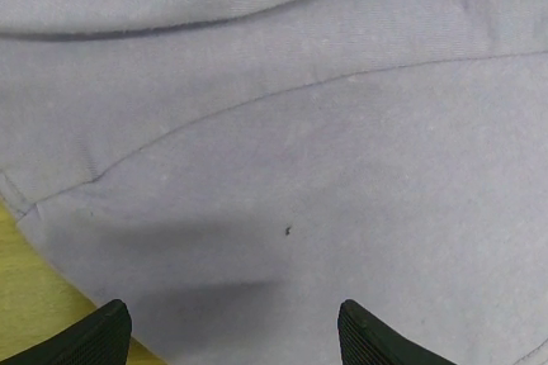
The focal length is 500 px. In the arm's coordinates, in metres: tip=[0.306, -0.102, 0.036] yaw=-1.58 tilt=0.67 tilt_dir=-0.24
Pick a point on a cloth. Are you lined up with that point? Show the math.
Cloth: at (241, 134)
Where the gripper would land if it went straight down: (221, 290)
Offset right in the picture ≈ 0.007 m
Offset up in the picture ≈ 0.051 m
Picture right, in the arm's axes = (cos(yaw), sin(yaw)) = (cos(-1.58), sin(-1.58)) = (-0.009, -1.000)
Picture up, in the arm's axes = (-sin(yaw), cos(yaw)) = (1.000, -0.009)
Move = offset right × picture right + offset up × picture up = 0.007 × (-0.009, -1.000) + 0.051 × (1.000, -0.009) = (0.051, -0.007) m
New position = tip + move = (0.306, -0.102) + (0.051, -0.007) = (0.357, -0.109) m
Distance to move = √(0.051² + (-0.007)²) = 0.051 m
Lined up (within 0.02 m)? 0.051 ≥ 0.02, so no
